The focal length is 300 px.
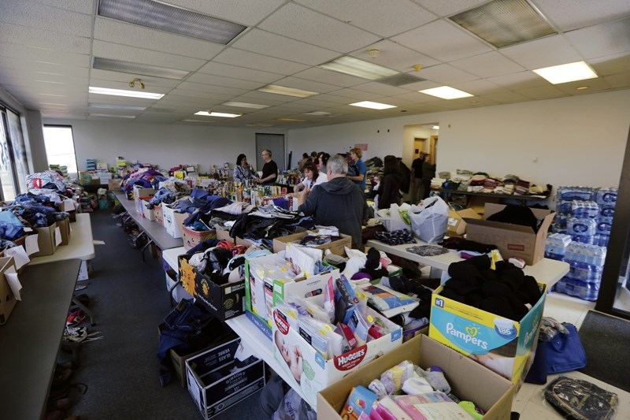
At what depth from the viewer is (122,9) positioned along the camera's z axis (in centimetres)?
221

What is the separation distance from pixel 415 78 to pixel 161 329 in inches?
161

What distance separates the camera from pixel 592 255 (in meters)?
3.46

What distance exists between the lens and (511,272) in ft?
3.87

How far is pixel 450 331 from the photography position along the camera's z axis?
1.07m

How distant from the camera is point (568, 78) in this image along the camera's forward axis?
159 inches

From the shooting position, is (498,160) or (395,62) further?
(498,160)

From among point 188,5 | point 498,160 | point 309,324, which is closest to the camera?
point 309,324

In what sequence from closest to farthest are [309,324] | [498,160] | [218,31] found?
[309,324], [218,31], [498,160]

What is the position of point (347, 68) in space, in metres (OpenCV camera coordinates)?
(0.39, -1.70, 3.67)

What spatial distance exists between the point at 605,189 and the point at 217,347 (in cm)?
578

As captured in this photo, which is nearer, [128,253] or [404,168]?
[128,253]

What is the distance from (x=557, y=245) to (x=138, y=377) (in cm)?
446

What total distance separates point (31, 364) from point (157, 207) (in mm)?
2674

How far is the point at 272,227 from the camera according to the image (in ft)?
6.79

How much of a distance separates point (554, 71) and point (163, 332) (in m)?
5.07

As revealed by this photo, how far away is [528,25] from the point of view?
8.15 feet

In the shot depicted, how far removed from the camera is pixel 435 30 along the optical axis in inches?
99.7

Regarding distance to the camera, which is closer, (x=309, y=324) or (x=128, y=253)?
(x=309, y=324)

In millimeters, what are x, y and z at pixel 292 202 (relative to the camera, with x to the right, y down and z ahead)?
(-306, -107, 4145)

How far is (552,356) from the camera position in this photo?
127 centimetres

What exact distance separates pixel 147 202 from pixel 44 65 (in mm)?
1827

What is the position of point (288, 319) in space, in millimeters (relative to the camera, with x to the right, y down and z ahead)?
(-94, 391, 1085)
